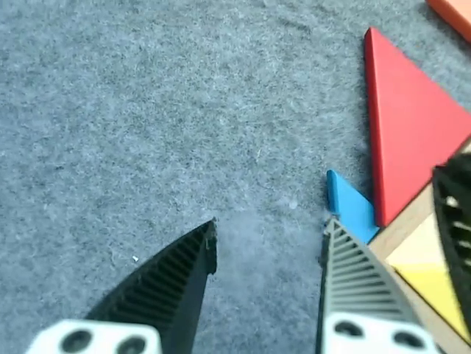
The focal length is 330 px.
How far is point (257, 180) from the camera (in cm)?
16.5
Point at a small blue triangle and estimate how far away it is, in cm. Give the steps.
Pixel: (352, 210)
Edges: (326, 183), (375, 232)
Apparent size = √((375 − 326)² + (232 − 183)²) = 69 px
Actual size ≈ 3.1 cm
Depth = focal length × actual size / apparent size = 330 × 3.1 / 69 = 14.8 cm
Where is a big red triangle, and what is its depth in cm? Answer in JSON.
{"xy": [408, 133], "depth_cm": 15.4}
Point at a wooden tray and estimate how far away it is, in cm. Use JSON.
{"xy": [402, 227], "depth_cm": 15.1}
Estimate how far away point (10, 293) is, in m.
0.169
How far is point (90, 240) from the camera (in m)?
0.169
